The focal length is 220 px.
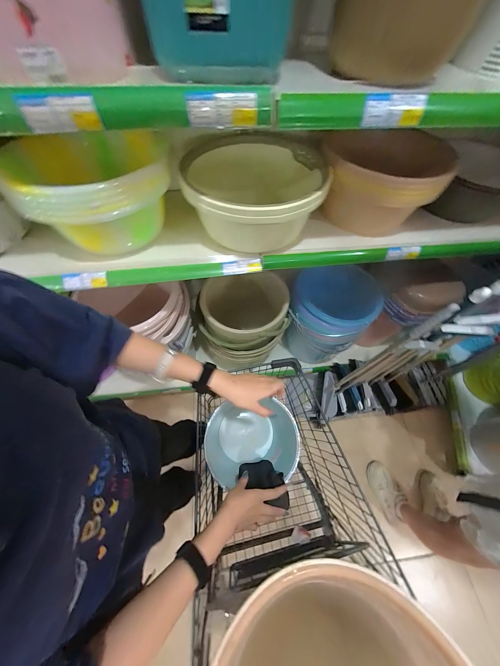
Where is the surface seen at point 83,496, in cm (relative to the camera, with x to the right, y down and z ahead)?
(-16.7, 16.4, 22.3)

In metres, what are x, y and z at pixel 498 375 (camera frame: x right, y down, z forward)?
(1.165, 0.199, 1.048)

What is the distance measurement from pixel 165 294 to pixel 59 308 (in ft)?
2.773

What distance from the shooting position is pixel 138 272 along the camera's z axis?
0.542 metres

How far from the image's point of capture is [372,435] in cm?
137.5

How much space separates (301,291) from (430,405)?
955 mm

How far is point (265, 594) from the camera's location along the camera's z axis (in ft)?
1.029

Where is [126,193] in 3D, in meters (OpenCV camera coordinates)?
(-0.242, -0.273, 0.437)

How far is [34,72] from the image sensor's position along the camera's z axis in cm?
28.3

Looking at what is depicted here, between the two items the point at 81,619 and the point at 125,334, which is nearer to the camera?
the point at 81,619

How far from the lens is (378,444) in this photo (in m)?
1.337

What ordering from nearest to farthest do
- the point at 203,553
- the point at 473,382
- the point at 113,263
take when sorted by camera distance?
the point at 203,553 → the point at 113,263 → the point at 473,382

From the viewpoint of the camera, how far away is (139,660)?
0.248m

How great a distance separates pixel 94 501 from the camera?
245 mm

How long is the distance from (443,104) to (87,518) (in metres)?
0.731

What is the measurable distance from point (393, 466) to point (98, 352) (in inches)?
61.07

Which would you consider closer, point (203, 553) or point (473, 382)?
point (203, 553)

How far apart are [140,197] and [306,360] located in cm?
111.7

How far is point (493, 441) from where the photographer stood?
3.462 feet

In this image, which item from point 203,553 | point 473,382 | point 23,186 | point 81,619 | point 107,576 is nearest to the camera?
point 81,619

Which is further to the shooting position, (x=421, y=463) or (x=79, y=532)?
(x=421, y=463)

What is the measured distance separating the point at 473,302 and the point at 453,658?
1.927 ft

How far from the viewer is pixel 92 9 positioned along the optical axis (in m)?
0.286
